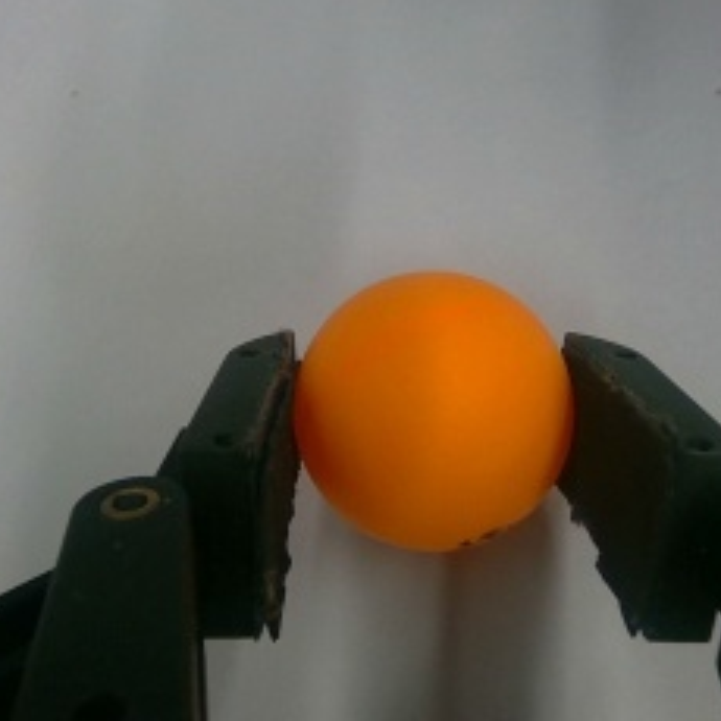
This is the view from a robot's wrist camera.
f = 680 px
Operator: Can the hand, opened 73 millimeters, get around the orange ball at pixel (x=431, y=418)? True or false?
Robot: True
